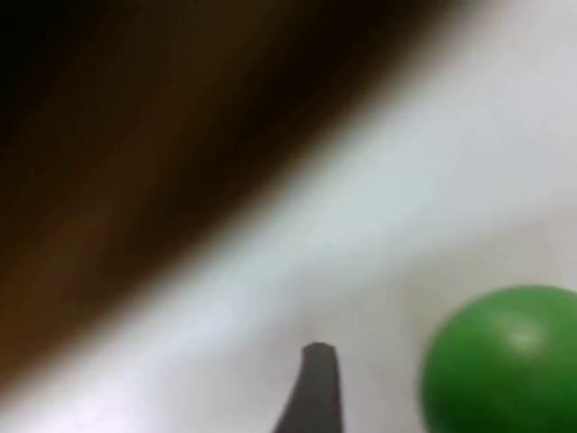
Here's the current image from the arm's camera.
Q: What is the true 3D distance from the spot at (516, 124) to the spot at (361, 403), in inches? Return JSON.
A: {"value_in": 3.0}
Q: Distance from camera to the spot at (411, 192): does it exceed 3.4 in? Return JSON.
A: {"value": true}
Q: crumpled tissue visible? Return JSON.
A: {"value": false}
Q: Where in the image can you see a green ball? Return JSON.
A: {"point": [504, 360]}
